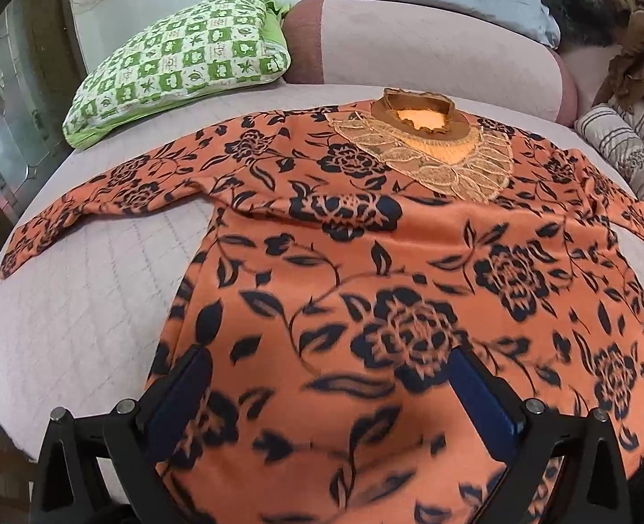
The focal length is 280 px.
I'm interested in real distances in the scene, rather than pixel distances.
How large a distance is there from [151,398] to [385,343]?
127 mm

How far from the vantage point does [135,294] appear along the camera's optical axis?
0.187 m

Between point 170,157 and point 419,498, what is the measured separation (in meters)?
0.418

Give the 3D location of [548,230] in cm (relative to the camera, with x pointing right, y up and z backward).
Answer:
(20.3, 2.9, -18.7)

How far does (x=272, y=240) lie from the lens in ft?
0.707

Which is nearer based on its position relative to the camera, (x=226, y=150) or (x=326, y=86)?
(x=226, y=150)

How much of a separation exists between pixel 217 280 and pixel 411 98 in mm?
374

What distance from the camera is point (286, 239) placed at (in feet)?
0.706

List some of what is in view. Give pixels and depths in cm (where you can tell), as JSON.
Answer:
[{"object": "pale pink sofa seat", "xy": [80, 318]}, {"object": "green checked pillow", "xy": [179, 60], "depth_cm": 36.5}]

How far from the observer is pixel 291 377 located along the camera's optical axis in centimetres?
14.6

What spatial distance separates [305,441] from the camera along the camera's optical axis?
0.123 metres

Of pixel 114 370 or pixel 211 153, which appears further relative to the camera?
pixel 211 153

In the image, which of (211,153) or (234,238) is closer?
(234,238)

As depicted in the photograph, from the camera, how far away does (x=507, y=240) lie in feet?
0.639

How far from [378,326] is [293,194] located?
0.139 meters

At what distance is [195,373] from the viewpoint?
0.302 ft

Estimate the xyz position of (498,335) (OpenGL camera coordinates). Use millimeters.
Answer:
(116, -48, -151)

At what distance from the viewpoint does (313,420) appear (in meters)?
0.130
